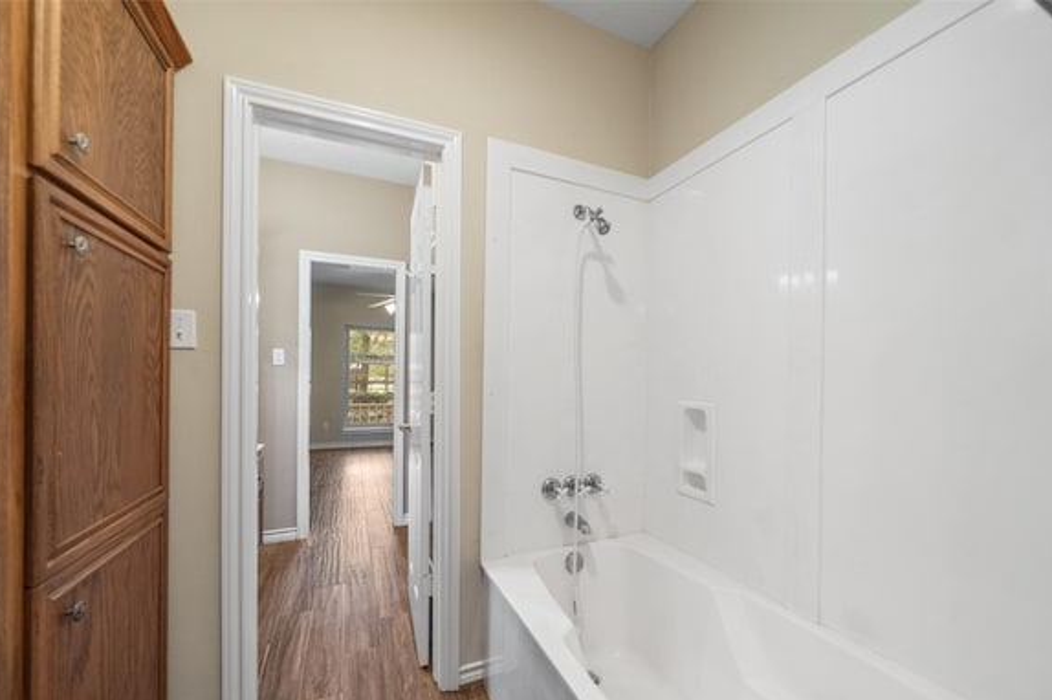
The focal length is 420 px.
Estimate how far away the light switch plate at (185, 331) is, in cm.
124.5
